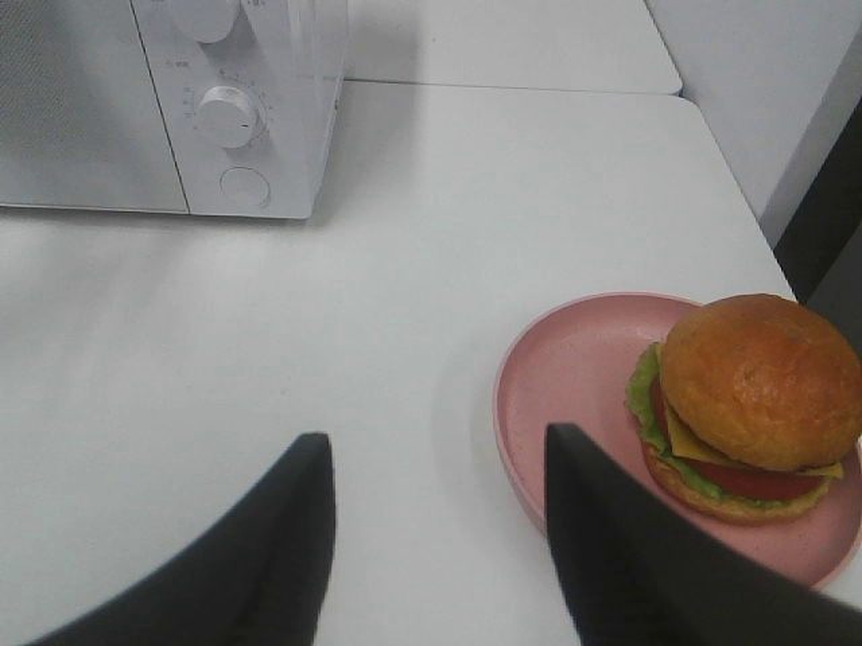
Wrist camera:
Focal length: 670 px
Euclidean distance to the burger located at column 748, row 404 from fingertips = 9.9 inches.
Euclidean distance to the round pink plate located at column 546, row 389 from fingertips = 12.3 inches.
